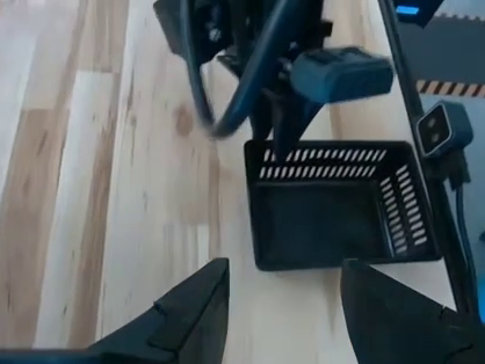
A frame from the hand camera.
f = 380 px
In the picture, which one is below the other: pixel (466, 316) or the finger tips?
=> pixel (466, 316)
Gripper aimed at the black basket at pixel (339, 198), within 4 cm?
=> no
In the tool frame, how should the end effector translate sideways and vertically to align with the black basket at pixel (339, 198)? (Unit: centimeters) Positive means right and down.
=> (7.0, 6.0)
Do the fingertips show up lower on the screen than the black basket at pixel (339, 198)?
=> yes
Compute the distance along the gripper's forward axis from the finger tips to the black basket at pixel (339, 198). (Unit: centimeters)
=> 26.0
